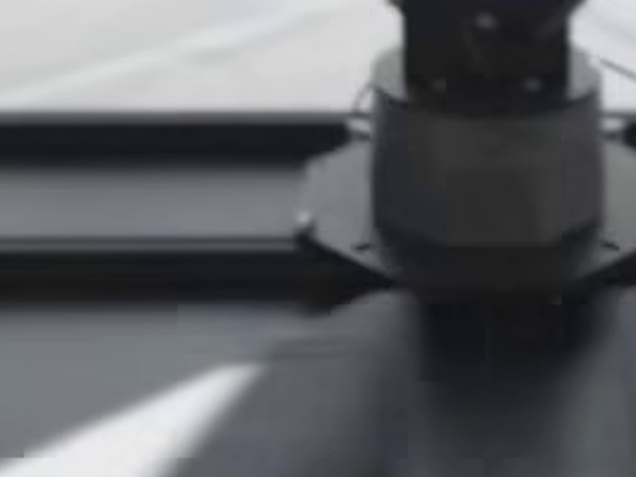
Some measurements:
Estimate depth: point (x=622, y=209). (in centimeters)
78.4
Taking point (x=538, y=387) as the reference, how far behind it is point (x=154, y=73) in depth in centimeters?
37.9
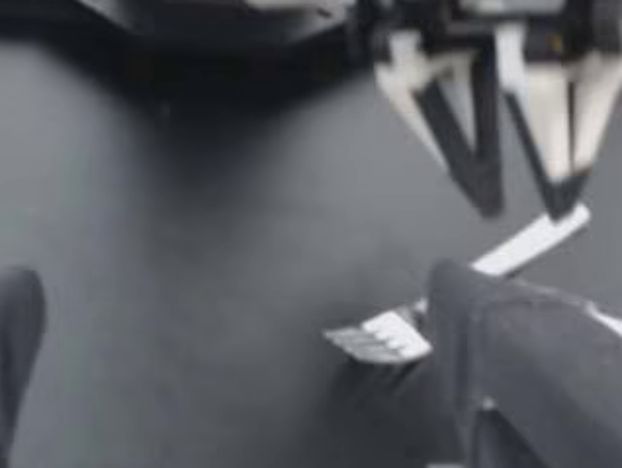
Estimate depth: point (x=251, y=416). (in centimeters)
48.2
Taking point (x=194, y=198) as the reference, how far behind it is point (x=290, y=51) in depth in centimeters?
9.1
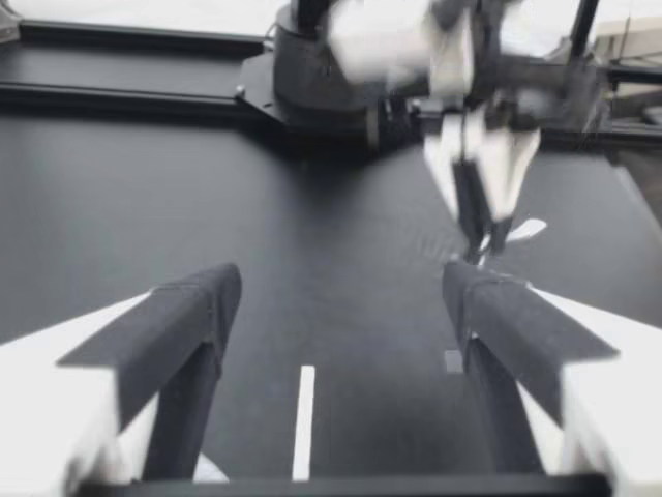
Estimate depth: point (x=4, y=62). (in centimeters)
76.1
Taking point (x=290, y=298) as the reference, how far behind it is point (x=629, y=180) in depth in centimeters?
16.6
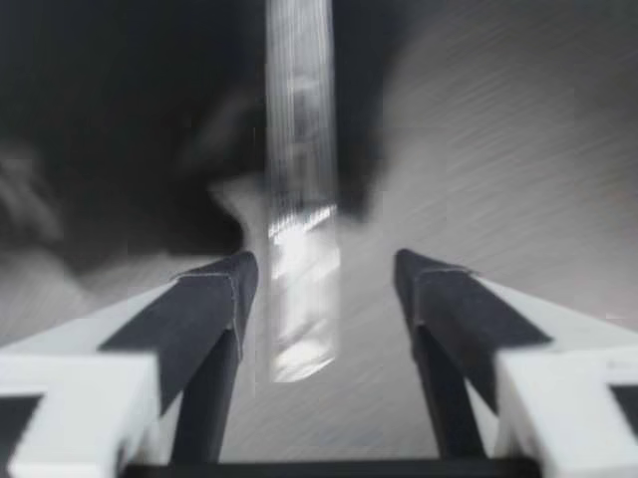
Estimate depth: point (x=231, y=86). (in centimeters)
14.9
